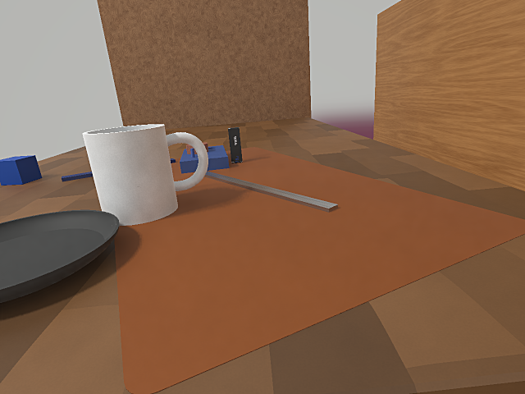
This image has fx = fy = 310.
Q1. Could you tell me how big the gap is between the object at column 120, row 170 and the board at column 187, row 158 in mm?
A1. 118

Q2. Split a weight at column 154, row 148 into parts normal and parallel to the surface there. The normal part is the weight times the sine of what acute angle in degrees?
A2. 0

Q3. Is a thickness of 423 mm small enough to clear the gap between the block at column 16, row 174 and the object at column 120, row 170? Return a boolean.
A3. false

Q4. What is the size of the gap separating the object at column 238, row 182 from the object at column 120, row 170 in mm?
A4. 51

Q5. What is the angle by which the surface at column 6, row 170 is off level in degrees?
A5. 90

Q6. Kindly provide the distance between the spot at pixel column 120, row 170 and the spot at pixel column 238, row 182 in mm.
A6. 139

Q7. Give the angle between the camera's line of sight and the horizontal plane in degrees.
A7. 18

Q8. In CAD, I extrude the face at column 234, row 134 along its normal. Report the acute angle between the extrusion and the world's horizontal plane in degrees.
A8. 0

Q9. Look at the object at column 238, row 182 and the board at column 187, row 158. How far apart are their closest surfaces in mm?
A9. 6

